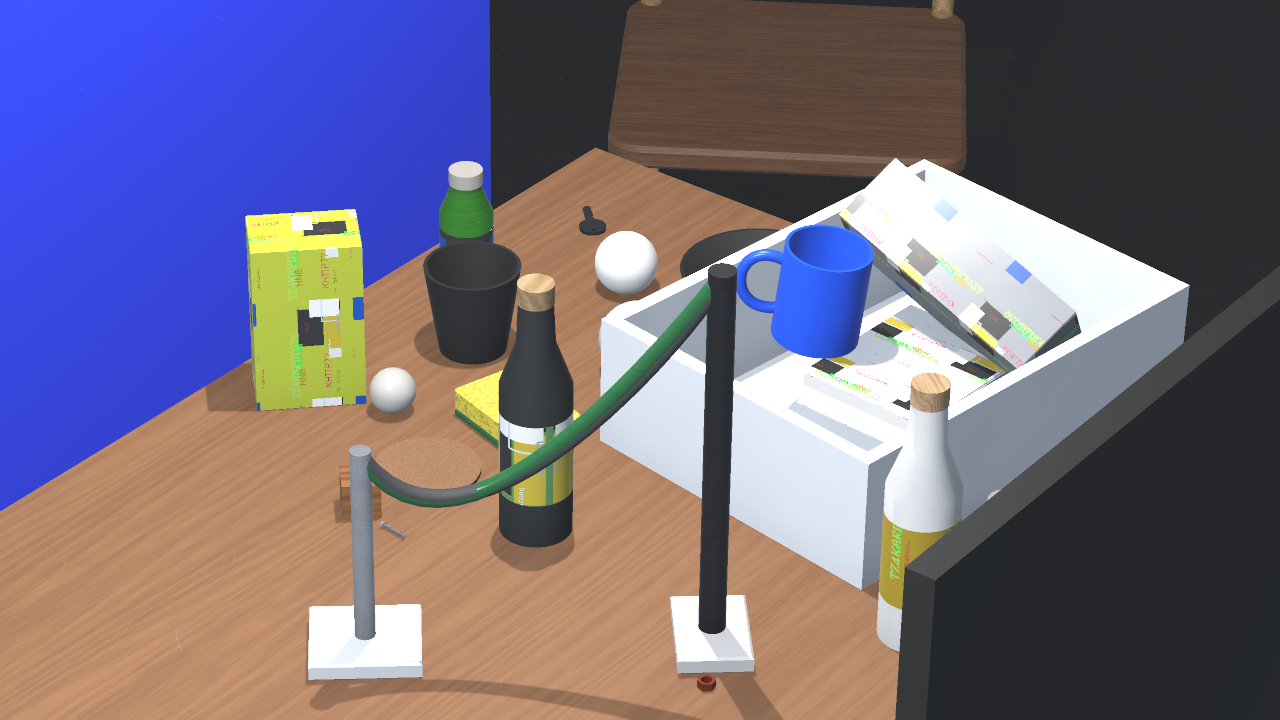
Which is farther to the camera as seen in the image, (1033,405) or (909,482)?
(1033,405)

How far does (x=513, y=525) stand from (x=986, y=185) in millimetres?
2557

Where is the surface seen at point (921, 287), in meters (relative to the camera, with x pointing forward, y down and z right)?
(3.217, -0.061, 0.236)

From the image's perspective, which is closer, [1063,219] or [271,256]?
[271,256]

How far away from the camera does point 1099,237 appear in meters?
5.427

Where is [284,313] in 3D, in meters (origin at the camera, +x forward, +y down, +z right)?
(3.220, -0.039, -0.299)

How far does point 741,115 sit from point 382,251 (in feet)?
3.749

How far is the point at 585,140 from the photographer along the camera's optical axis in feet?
18.530

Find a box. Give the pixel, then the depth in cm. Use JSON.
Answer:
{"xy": [306, 309], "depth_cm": 322.1}

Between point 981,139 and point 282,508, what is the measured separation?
8.813 feet

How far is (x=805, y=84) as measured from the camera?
4823 mm

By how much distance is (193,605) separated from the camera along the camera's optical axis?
3.026m

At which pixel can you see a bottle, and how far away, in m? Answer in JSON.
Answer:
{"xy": [535, 421], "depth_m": 3.036}

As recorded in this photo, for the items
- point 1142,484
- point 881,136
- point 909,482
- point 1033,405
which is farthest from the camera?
point 881,136

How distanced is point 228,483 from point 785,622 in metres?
0.492

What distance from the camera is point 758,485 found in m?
3.103

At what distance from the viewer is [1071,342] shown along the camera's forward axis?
10.342 ft

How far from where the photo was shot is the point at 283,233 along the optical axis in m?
3.212

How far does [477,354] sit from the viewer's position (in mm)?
3329
